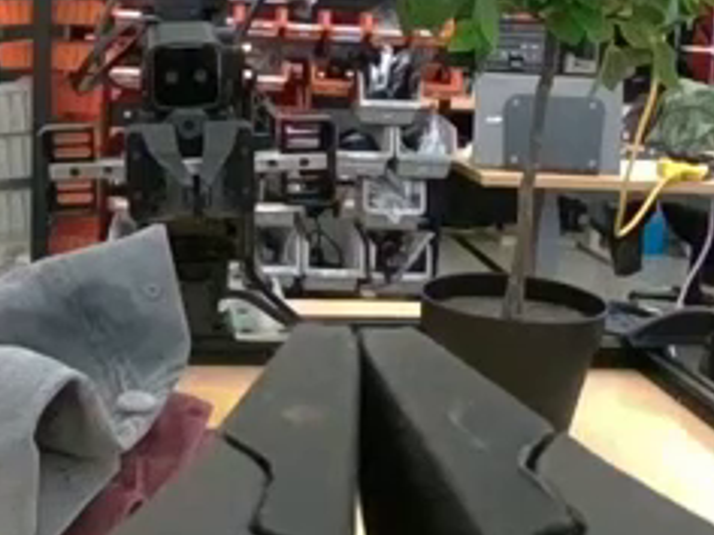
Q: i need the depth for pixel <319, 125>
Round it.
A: It's 241 centimeters away.
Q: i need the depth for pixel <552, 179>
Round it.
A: It's 238 centimeters away.
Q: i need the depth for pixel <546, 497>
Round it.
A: It's 7 centimeters away.
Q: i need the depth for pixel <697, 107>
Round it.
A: It's 303 centimeters away.
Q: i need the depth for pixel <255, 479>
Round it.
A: It's 7 centimeters away.
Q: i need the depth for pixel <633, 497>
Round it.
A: It's 7 centimeters away.
